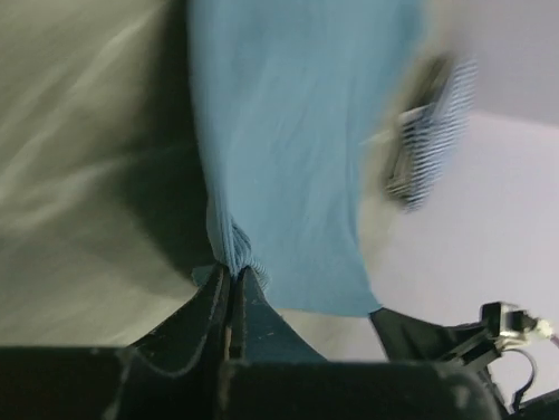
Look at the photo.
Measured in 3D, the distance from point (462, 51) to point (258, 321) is 73.6 centimetres.
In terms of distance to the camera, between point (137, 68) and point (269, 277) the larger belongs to point (269, 277).
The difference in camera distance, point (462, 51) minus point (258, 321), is 61.6 centimetres.
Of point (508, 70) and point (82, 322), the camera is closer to point (82, 322).
